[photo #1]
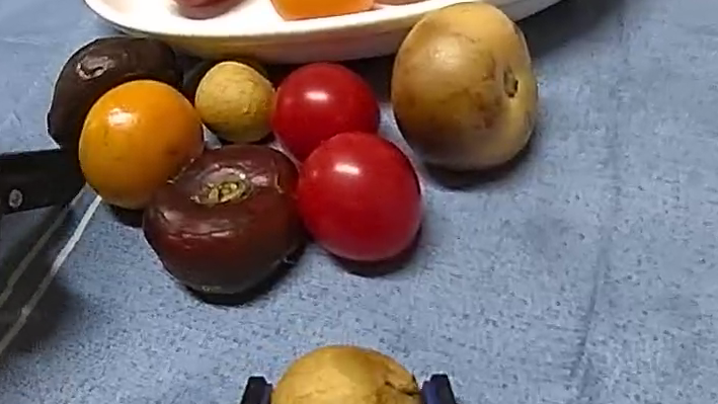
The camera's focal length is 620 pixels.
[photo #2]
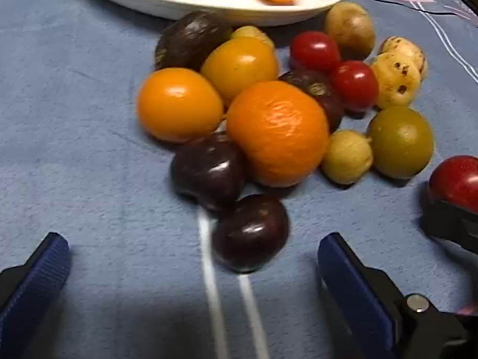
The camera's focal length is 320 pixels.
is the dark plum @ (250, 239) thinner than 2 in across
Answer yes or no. yes
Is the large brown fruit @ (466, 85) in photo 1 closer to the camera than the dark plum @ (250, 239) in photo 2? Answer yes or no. no
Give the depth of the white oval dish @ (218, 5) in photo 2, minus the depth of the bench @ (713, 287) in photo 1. 1.7 in
